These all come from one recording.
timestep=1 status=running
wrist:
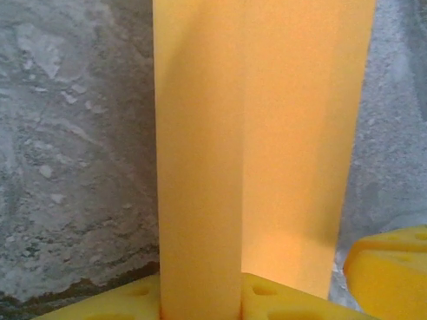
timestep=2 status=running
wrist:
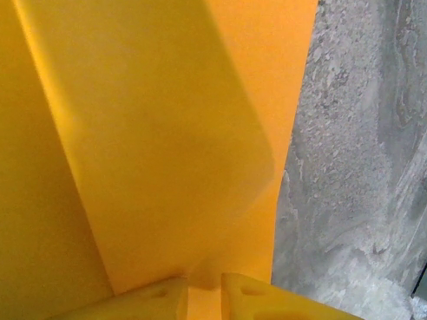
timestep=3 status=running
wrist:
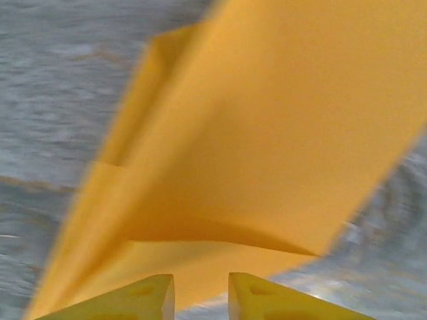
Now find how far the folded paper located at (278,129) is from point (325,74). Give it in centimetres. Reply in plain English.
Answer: It's about 2.8 centimetres.
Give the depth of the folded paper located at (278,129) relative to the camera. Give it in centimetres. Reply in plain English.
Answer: 13.2 centimetres from the camera.
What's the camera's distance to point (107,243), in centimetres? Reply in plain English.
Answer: Estimated at 12.6 centimetres.
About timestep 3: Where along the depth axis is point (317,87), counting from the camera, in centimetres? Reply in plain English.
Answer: The camera is 13.2 centimetres from point (317,87).
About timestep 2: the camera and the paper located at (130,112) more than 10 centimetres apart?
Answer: no
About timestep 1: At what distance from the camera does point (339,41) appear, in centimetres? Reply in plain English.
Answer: 11.9 centimetres.
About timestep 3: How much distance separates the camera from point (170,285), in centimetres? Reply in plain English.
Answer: 8.1 centimetres, roughly.
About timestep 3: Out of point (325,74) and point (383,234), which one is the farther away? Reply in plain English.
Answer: Point (383,234).
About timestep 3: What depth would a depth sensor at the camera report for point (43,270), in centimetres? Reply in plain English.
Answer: That's 12.3 centimetres.
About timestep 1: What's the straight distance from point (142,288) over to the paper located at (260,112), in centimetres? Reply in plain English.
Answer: Looks like 5.7 centimetres.
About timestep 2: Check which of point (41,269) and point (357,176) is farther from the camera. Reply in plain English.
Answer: Point (357,176) is further.
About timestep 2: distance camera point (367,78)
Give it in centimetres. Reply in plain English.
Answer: About 12.8 centimetres from the camera.
